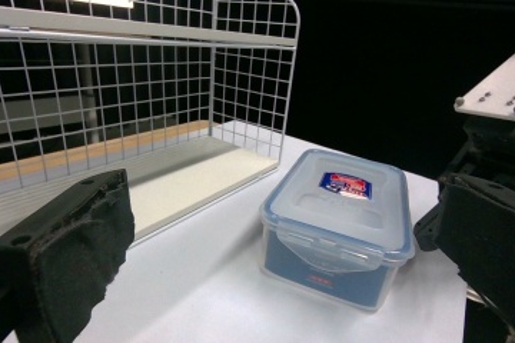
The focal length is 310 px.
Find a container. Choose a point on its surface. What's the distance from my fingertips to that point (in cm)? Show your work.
Where the fingertips would meet: pixel (281, 192), depth ≈ 11.4 cm
Container: pixel (338, 215), depth ≈ 27.2 cm
Ahead = object depth − fingertip depth = 27.2 − 11.4 = 15.8 cm
Right of the fingertips ≈ 6.3 cm
Down from the fingertips ≈ 3.0 cm
Total distance = √(ahead² + right² + down²) = √(15.8² + 6.3² + 3.0²) = 17.3 cm
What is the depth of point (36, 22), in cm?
18.4
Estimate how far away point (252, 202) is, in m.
0.409
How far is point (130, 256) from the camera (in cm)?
29.1
